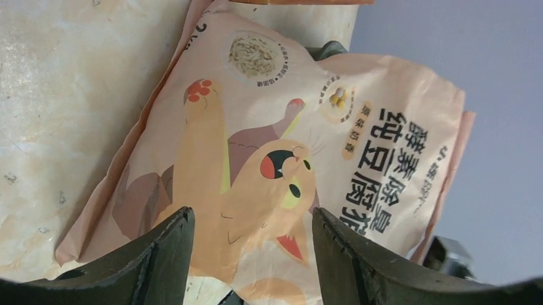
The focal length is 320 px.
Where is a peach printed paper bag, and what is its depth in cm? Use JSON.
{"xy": [283, 134], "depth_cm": 23.6}
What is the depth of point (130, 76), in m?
0.237
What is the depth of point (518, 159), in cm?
61.9
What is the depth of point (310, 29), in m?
0.463
